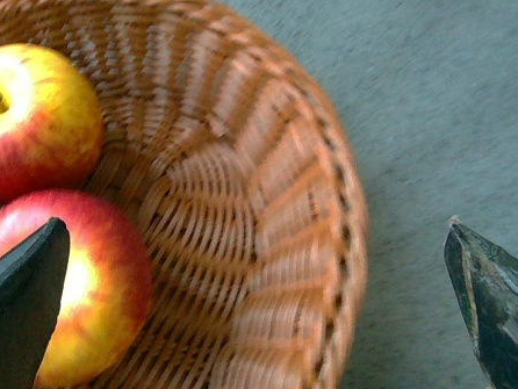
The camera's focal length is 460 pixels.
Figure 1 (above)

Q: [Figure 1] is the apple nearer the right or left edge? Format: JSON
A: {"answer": "left"}
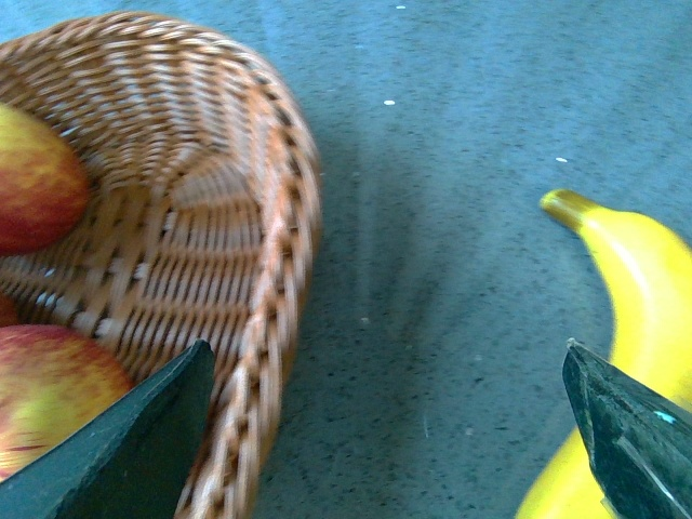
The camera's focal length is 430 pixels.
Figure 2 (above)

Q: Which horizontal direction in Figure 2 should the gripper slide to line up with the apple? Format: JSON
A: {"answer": "left"}
